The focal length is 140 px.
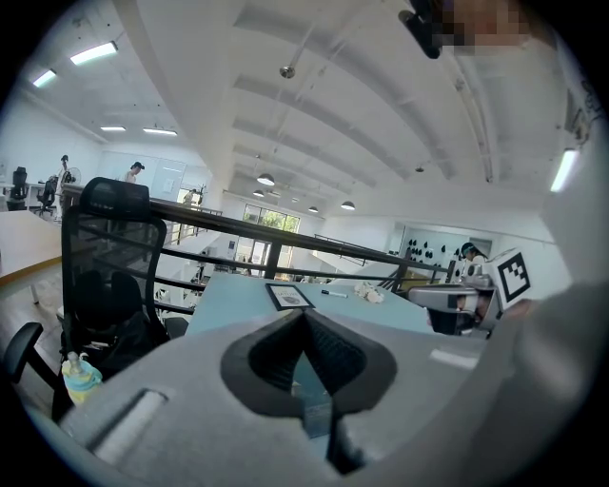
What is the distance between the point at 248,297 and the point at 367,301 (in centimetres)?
61.3

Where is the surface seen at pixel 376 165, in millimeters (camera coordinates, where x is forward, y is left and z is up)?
(3845, -2234, 2282)

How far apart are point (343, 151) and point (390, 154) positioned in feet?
4.289

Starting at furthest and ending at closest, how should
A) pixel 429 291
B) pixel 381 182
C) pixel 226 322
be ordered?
pixel 381 182 > pixel 226 322 > pixel 429 291

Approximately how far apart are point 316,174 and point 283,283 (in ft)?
17.429

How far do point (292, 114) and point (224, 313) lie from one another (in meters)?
3.910

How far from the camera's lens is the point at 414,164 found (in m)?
3.126

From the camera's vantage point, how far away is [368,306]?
2.127 ft

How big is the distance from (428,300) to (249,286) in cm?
59.2

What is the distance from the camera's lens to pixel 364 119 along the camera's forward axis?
238.7 centimetres

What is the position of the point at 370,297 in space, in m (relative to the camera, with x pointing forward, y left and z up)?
(0.722, -0.372, -0.323)

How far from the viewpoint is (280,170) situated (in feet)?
16.945

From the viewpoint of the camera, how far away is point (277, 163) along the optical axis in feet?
15.217

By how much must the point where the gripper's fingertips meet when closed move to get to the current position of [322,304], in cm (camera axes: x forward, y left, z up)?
(46.7, -7.1, -22.8)

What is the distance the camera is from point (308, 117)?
273.7 centimetres

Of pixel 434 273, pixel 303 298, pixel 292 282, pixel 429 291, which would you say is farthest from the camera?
pixel 434 273

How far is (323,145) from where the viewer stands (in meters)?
3.637

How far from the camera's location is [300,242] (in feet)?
2.728

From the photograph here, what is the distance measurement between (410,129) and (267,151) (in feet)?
13.173

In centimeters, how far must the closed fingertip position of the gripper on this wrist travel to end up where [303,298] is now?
51.0

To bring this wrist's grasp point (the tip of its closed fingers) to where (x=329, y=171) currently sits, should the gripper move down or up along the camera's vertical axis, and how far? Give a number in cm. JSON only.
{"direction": "up", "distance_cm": 249.1}

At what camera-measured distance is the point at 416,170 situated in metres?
2.441

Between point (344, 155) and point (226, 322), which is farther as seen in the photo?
point (344, 155)

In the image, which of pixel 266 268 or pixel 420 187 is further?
pixel 420 187

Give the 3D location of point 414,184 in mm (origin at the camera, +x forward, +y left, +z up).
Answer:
(3884, -3666, 1828)

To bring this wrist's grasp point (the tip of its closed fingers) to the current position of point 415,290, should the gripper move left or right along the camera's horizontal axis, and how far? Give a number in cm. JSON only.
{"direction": "right", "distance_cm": 15.5}

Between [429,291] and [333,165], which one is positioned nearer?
[429,291]
